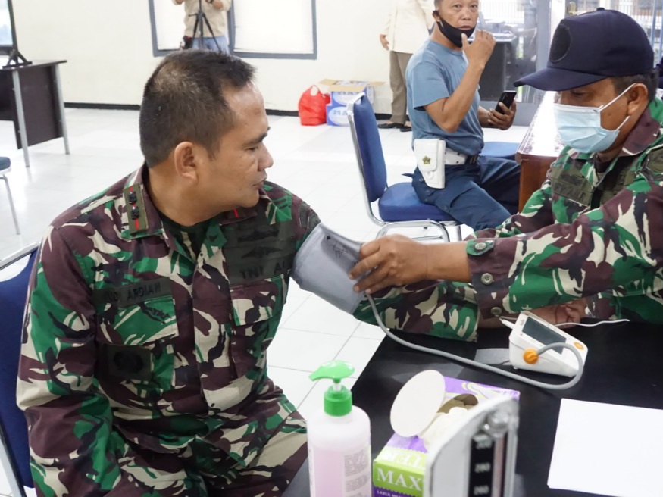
<question>I'd like to know the width of the blood pressure cuff.
A: 0.10 m
B: 0.15 m</question>
<answer>B</answer>
<question>Determine whether the green pump dispenser is narrower than 0.07 m.
A: Yes
B: No</question>
<answer>A</answer>
<question>Find the depth of the green pump dispenser.
A: 2.73 m
B: 0.82 m
C: 4.97 m
D: 1.50 m</question>
<answer>D</answer>
<question>How long is the navy blue cap, as best you can tell?
A: 0.15 m
B: 0.47 m
C: 0.26 m
D: 0.08 m</question>
<answer>C</answer>
<question>Where along the depth axis is the blood pressure cuff, counting from the camera?
A: 3.14 m
B: 1.97 m
C: 5.00 m
D: 7.95 m</question>
<answer>B</answer>
